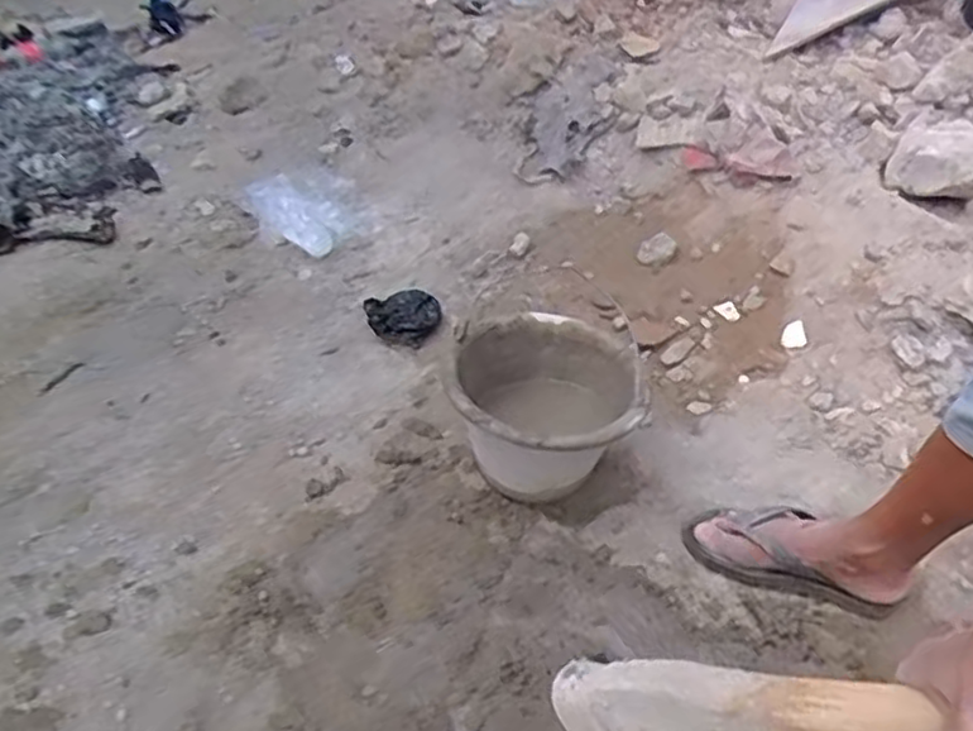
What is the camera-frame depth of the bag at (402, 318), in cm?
135.3
